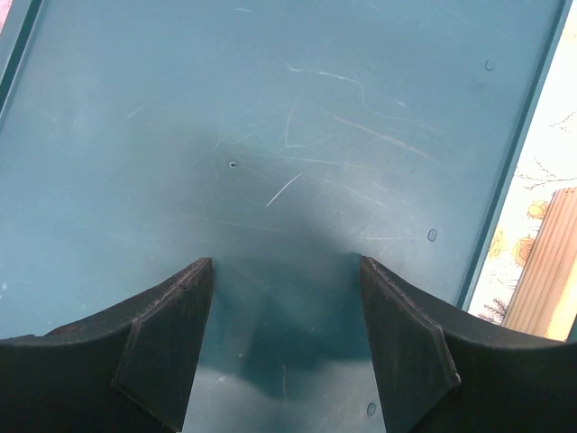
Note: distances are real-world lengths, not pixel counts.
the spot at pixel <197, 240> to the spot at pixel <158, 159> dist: 40 millimetres
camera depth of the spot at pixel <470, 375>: 59 millimetres
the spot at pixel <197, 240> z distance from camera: 154 millimetres
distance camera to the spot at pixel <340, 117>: 155 millimetres
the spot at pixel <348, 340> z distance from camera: 152 millimetres
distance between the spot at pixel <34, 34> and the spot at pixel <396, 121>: 164 millimetres
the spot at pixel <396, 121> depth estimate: 155 millimetres
